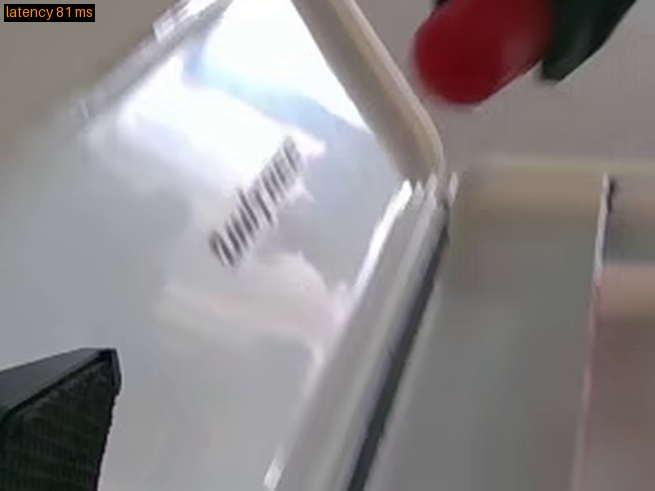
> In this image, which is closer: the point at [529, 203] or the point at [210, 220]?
The point at [210, 220].
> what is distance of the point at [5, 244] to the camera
6.5 inches.
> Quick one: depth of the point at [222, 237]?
8.7 inches.
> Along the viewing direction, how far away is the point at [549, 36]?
7.9 inches.
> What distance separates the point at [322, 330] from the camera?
9.7 inches.
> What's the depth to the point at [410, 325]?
11.1 inches.
